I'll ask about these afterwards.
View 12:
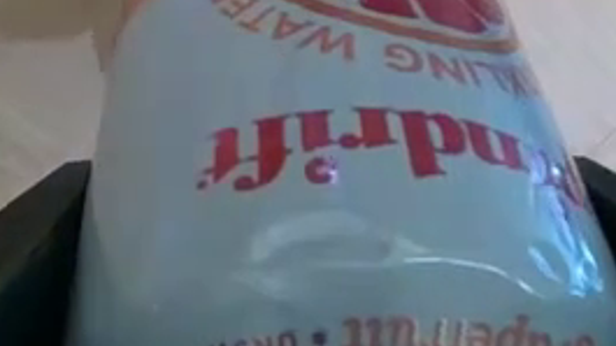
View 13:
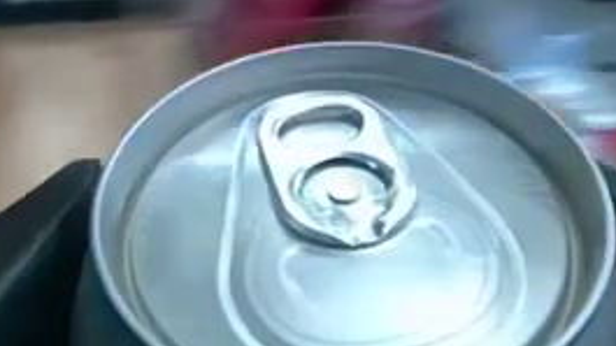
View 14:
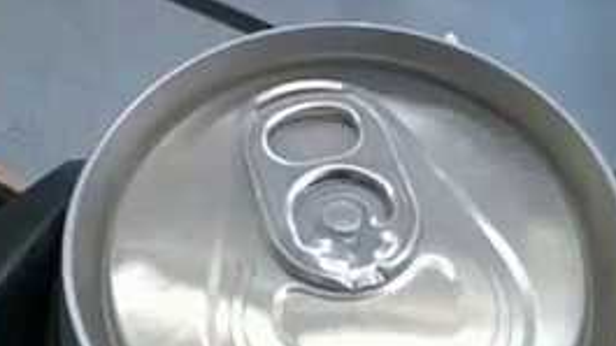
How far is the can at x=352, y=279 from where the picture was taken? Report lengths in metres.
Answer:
0.080 meters.
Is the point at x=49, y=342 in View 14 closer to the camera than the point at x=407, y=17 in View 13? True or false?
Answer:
True.
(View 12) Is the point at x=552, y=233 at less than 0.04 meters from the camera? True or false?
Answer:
False.
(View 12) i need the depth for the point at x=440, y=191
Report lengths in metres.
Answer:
0.077 meters.
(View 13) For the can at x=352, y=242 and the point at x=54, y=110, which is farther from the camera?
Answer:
The point at x=54, y=110.
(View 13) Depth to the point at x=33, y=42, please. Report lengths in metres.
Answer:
0.557 meters.
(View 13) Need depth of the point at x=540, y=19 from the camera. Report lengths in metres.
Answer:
2.856 meters.
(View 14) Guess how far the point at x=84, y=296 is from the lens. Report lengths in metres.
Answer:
0.079 meters.
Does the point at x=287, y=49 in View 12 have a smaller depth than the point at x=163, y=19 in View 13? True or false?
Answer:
True.
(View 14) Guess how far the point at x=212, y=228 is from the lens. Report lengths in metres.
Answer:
0.084 meters.
